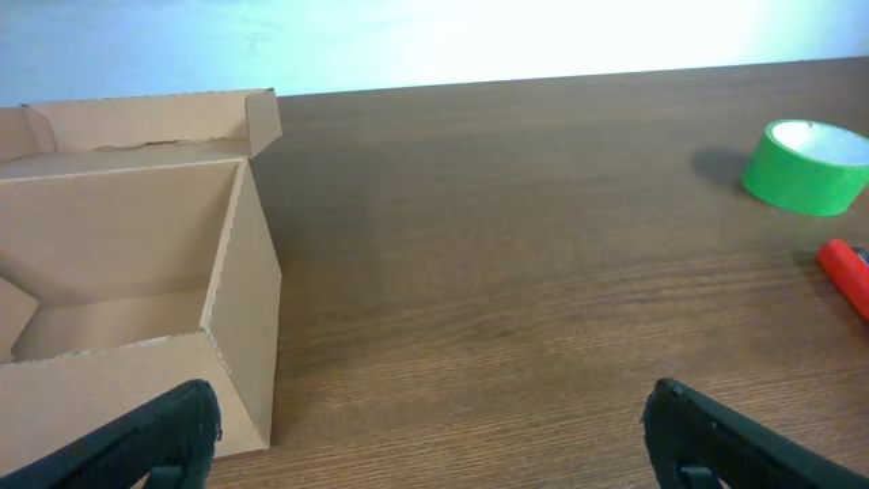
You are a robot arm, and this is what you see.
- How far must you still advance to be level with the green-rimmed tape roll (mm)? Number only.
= 294
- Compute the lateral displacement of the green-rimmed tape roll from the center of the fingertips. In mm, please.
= 318 right
